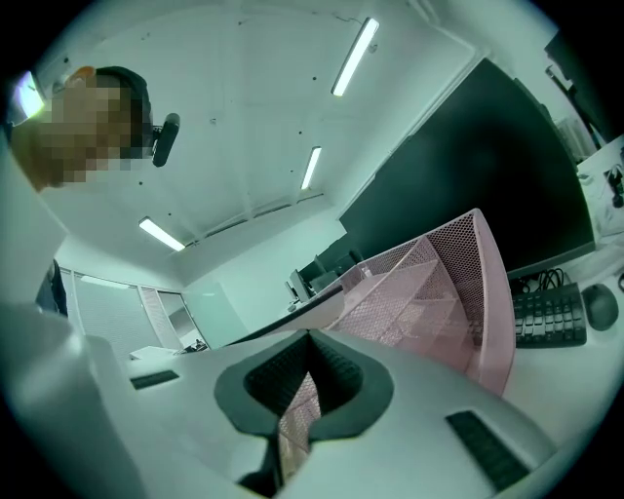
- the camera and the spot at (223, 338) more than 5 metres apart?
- No.
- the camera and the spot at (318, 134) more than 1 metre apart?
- Yes.
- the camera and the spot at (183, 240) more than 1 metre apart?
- Yes.
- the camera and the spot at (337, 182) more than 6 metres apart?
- No.
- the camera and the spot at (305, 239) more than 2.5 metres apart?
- Yes.
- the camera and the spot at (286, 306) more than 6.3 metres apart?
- No.
